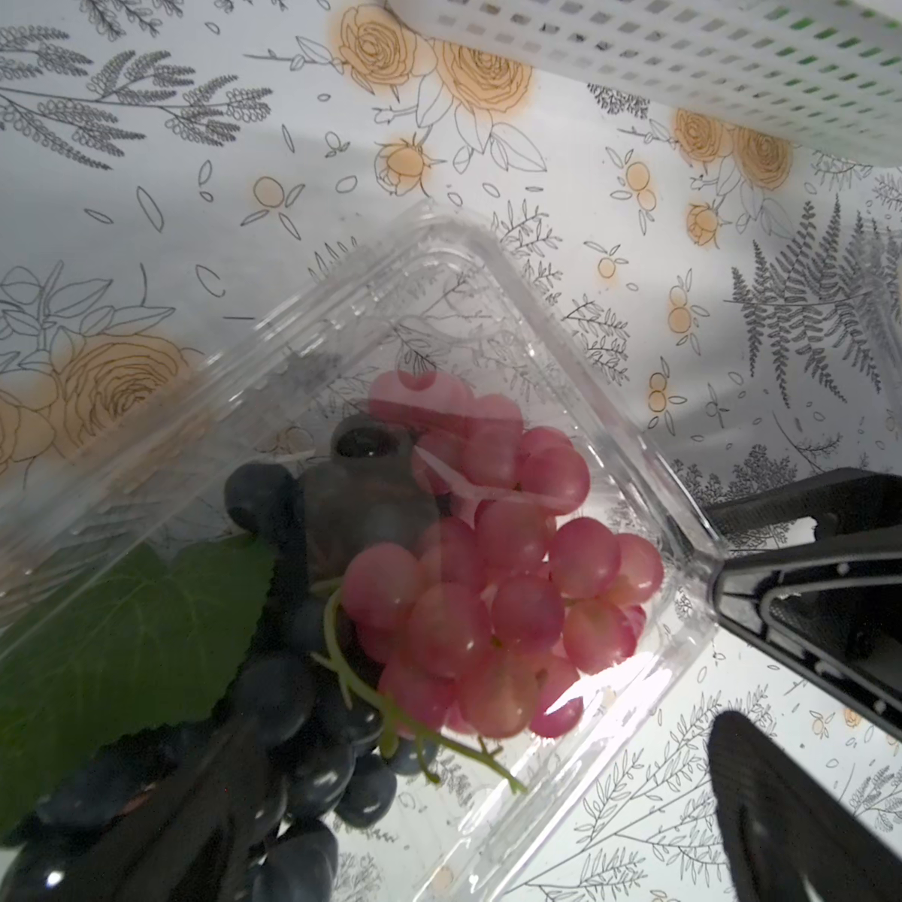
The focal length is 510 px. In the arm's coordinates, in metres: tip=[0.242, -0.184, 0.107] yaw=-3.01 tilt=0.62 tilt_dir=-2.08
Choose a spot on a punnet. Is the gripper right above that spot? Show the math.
Punnet: pixel (437, 267)
Where the gripper would land: (376, 605)
Error right in the image ≈ 0.022 m
Error up in the image ≈ 0.116 m
Image right, in the arm's axes = (cos(yaw), sin(yaw)) = (cos(-3.01), sin(-3.01)) = (-0.991, -0.131)
Image up, in the arm's axes = (-sin(yaw), cos(yaw)) = (0.131, -0.991)
Move = error right · image right + error up · image up = 0.022 · (-0.991, -0.131) + 0.116 · (0.131, -0.991) = (-0.007, -0.118) m
Goal = tip + move = (0.242, -0.184) + (-0.007, -0.118) = (0.235, -0.302) m
Length of the move = √((-0.007)² + (-0.118)²) = 0.118 m
Lined up (within 0.02 m)? 0.118 ≥ 0.02, so no
